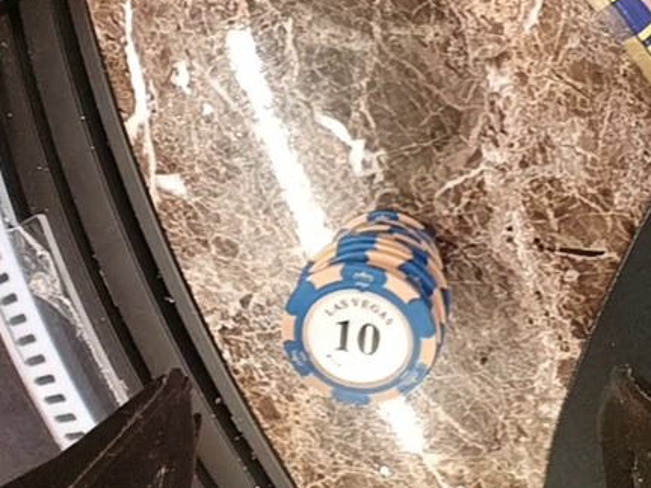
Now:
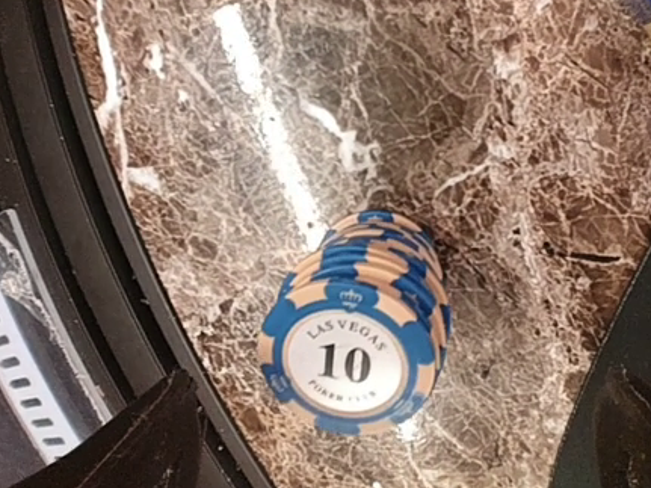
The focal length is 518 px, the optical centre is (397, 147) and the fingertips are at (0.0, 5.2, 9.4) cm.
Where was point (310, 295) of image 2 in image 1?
[327, 277]
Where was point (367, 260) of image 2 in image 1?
[377, 248]
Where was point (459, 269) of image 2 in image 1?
[459, 263]
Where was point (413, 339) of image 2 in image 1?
[416, 314]
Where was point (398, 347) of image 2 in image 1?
[404, 322]
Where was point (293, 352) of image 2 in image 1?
[312, 329]
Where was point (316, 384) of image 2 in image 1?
[332, 358]
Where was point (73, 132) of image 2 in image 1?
[103, 142]
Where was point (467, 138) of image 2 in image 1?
[464, 145]
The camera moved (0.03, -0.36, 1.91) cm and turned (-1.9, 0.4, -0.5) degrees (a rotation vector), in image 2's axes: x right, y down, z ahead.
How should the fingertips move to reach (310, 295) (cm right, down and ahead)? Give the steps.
Match in image 1: (327, 277)
Lens distortion: small
With the camera's turn undone = (327, 277) rotated by (1.9, -0.4, 0.5) degrees = (323, 258)
Parallax in y = 258 - 295 = -37 px
Pixels from centre = 258 - 147 = 111 px
Depth = (focal length × move down - pixels from centre × move ahead) / parallax = (518 × (-0.36) - 111 × 1.91) / (-37) = (-186.48 - 212.01) / (-37) = -398.49 / (-37) = 10.8 cm
Right of the camera = (x - centre x) × depth / focal length = (310 - 397) × 10.8 / 518 = -1.8 cm
Down from the camera = (y - centre y) × depth / focal length = (295 - 147) × 10.8 / 518 = 3.1 cm
From the fingertips = (right, down, depth) - fingertips = (-1.8, 3.1, 10.8) - (0.0, 5.2, 9.4) = (-1.8, -2.1, 1.4) cm
Between the fingers? no
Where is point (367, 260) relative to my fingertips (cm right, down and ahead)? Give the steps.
Match in image 1: (377, 248)
Lens distortion: small
With the camera's turn undone = (377, 248) rotated by (1.9, -0.4, 0.5) degrees = (373, 230)
Parallax in y = 230 - 260 = -30 px
Pixels from centre = 230 - 147 = 83 px
Depth = (focal length × move down - pixels from centre × move ahead) / parallax = (518 × (-0.36) - 83 × 1.91) / (-30) = (-186.48 - 158.53) / (-30) = -345.01 / (-30) = 11.5 cm
Right of the camera = (x - centre x) × depth / focal length = (367 - 397) × 11.5 / 518 = -0.7 cm
Down from the camera = (y - centre y) × depth / focal length = (260 - 147) × 11.5 / 518 = 2.5 cm
From the fingertips = (right, down, depth) - fingertips = (-0.7, 2.5, 11.5) - (0.0, 5.2, 9.4) = (-0.7, -2.7, 2.1) cm
Between the fingers? no
